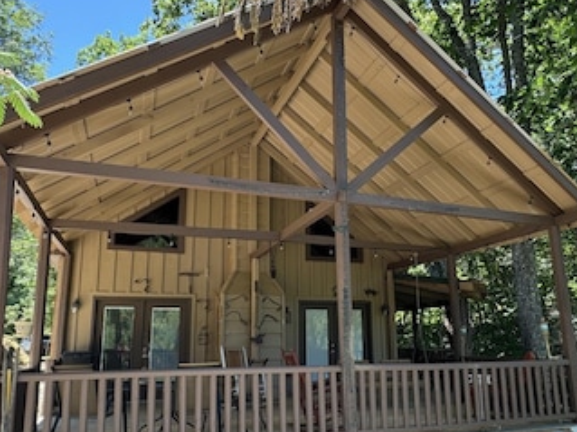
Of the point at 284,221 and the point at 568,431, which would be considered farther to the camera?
the point at 284,221

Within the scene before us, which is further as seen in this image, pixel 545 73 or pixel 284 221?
pixel 284 221

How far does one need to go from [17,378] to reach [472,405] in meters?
5.71

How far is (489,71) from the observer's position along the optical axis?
13819 millimetres

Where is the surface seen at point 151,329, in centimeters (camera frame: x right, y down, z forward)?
(-244, 205, 923)

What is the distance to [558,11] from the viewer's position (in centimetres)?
852

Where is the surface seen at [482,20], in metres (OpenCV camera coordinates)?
(3.88, -3.87, 10.60)

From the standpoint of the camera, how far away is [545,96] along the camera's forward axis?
8.27 metres

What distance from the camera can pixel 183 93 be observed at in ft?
22.1

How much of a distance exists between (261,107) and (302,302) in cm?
517

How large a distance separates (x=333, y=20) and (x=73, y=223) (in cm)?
494

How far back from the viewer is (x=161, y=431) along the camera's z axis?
18.9ft

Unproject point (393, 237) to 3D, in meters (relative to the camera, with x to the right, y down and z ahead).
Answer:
(2.20, 0.48, 10.83)

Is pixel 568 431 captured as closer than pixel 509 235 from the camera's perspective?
Yes

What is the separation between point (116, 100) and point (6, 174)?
1339 millimetres

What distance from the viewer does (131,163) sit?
8584 mm

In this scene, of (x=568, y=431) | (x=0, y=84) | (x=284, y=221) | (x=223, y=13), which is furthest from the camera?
(x=284, y=221)

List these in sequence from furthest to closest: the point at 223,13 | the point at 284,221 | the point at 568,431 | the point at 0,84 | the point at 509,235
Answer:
the point at 284,221, the point at 509,235, the point at 568,431, the point at 223,13, the point at 0,84

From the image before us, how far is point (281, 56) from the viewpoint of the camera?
7.48 metres

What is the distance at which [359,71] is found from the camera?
7.62 m

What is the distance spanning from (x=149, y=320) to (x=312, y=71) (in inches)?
201

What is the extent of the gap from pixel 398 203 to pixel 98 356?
576cm

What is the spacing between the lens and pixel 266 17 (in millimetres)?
6072
